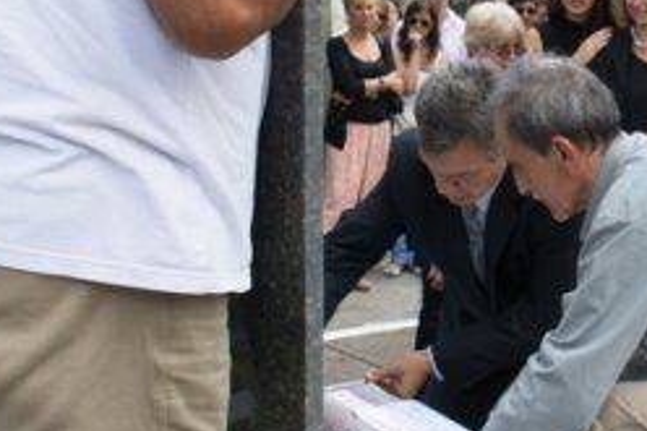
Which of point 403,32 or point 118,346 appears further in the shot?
point 403,32

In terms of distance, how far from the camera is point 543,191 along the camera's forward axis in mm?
2359

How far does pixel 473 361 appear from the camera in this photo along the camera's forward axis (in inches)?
112

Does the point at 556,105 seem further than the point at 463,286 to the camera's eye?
No

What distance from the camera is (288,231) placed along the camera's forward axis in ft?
5.53

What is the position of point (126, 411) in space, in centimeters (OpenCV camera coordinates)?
(-22, 22, 143)

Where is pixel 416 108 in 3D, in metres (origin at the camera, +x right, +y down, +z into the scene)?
(0.21, -0.24, 2.72)

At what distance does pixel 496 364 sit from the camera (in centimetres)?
284

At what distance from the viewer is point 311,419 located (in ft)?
5.65

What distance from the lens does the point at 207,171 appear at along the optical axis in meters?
1.41

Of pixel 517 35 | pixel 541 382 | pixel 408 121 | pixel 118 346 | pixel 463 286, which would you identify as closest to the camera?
pixel 118 346

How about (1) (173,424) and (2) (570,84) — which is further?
(2) (570,84)

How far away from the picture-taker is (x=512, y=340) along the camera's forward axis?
2.82 meters

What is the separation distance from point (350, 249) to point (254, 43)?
68.8 inches

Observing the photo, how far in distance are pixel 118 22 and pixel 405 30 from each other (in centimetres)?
656

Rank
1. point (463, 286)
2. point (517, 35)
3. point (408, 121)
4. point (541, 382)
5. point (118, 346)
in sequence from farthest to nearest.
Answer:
point (408, 121) → point (517, 35) → point (463, 286) → point (541, 382) → point (118, 346)

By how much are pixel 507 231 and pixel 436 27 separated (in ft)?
17.0

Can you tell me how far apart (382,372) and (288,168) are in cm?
146

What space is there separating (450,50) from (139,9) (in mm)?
6620

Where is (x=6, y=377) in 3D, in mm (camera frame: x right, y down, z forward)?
(-343, 175, 1410)

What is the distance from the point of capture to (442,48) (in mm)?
7910

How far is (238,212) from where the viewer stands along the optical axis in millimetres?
1457

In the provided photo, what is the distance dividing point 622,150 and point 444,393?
925 mm
